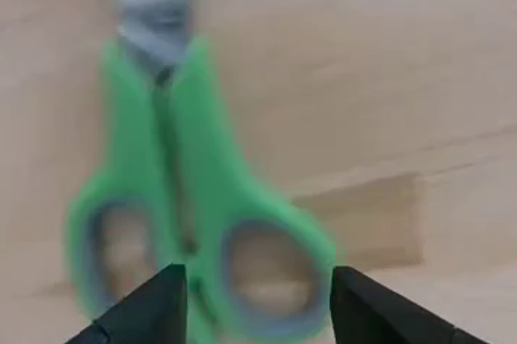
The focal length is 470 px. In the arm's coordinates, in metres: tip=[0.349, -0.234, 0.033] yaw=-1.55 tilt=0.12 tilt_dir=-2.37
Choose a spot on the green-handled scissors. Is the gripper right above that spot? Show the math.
Green-handled scissors: pixel (176, 192)
Going straight down, the gripper lands at: (249, 234)
Gap right in the image ≈ -0.021 m
Gap up in the image ≈ 0.014 m
Image right, in the arm's axes = (cos(yaw), sin(yaw)) = (cos(-1.55), sin(-1.55)) = (0.021, -1.000)
Image up, in the arm's axes = (-sin(yaw), cos(yaw)) = (1.000, 0.021)
Move = gap right × image right + gap up × image up = -0.021 × (0.021, -1.000) + 0.014 × (1.000, 0.021) = (0.014, 0.021) m
New position = tip + move = (0.349, -0.234) + (0.014, 0.021) = (0.363, -0.213) m
Distance to move = √(0.014² + 0.021²) = 0.025 m
Lined up (within 0.02 m)? 0.025 ≥ 0.02, so no
